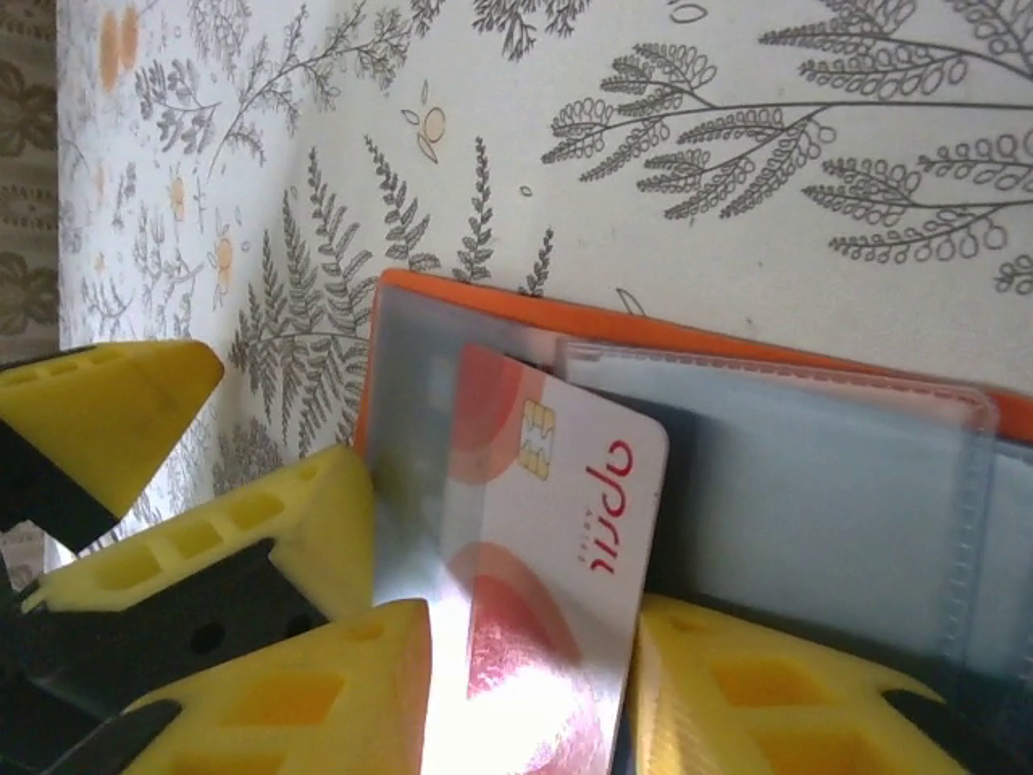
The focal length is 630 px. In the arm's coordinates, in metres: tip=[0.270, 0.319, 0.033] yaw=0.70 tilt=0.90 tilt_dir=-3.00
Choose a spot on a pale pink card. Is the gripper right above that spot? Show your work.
Pale pink card: pixel (549, 533)
Going straight down, the gripper lands at: (552, 618)
Gap right in the picture ≈ 0.000 m
Gap up in the picture ≈ 0.013 m
Picture right, in the arm's axes = (cos(yaw), sin(yaw)) = (cos(0.70), sin(0.70)) = (0.765, 0.644)
Picture up, in the arm's axes = (-sin(yaw), cos(yaw)) = (-0.644, 0.765)
Move = gap right × picture right + gap up × picture up = 0.000 × (0.765, 0.644) + 0.013 × (-0.644, 0.765) = (-0.008, 0.010) m
Goal = tip + move = (0.270, 0.319) + (-0.008, 0.010) = (0.262, 0.329) m
Length of the move = √((-0.008)² + 0.010²) = 0.013 m
Lined up (within 0.02 m)? 0.013 < 0.02, so yes
